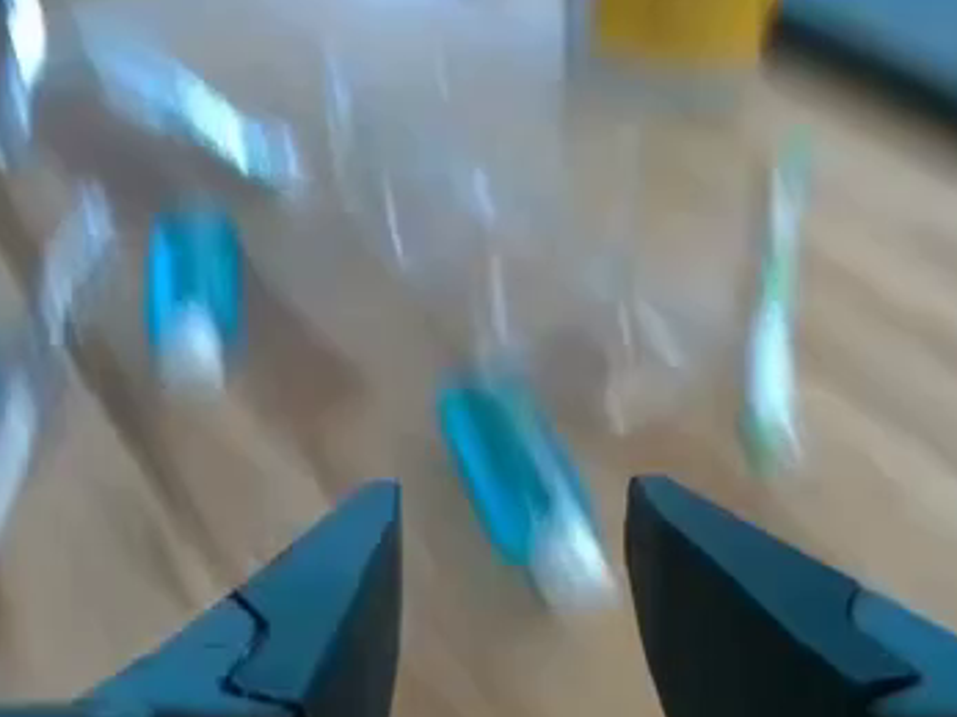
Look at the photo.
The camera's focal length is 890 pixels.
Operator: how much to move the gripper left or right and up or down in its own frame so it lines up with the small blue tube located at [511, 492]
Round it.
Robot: right by 0.01 m / down by 0.09 m
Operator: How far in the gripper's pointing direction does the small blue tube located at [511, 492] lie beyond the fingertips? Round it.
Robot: approximately 0.16 m
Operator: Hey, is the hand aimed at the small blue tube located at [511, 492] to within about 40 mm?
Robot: no
